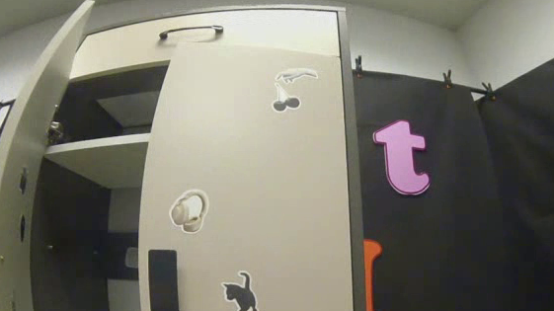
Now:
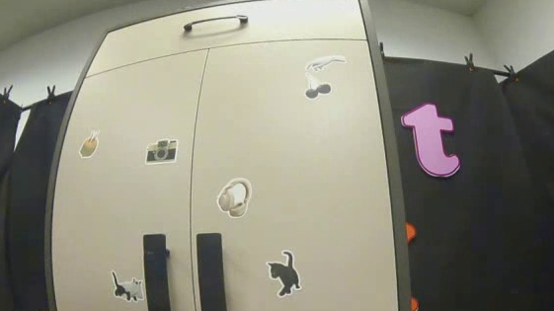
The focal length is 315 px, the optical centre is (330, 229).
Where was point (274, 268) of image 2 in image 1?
[230, 289]
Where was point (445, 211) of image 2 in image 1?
[412, 230]
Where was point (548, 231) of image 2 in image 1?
[516, 250]
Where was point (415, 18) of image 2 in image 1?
[397, 32]
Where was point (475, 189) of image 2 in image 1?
[443, 207]
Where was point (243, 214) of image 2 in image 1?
[198, 229]
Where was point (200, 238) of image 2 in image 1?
[153, 254]
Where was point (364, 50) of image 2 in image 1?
[336, 65]
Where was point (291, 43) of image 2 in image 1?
[264, 55]
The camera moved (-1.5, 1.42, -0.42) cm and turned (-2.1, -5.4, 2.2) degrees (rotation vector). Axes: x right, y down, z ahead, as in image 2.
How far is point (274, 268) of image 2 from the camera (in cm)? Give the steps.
In image 1: (230, 289)
Lens distortion: too large to triangulate
Depth ~ 39.7 cm
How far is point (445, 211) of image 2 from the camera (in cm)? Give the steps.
In image 1: (412, 230)
Lens distortion: too large to triangulate
Depth ~ 108.9 cm
